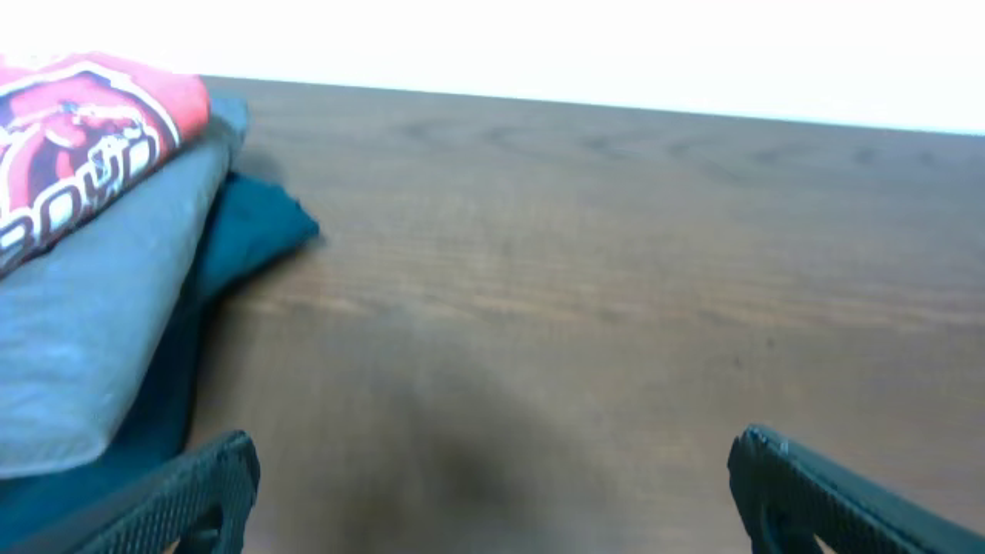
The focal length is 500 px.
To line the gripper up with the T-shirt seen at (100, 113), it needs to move 7.5 inches left.
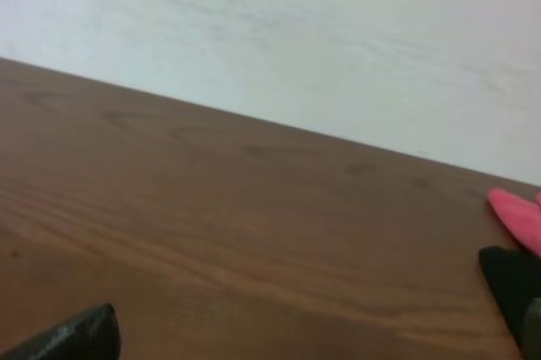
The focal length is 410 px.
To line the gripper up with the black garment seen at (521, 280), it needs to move 7.7 inches right.
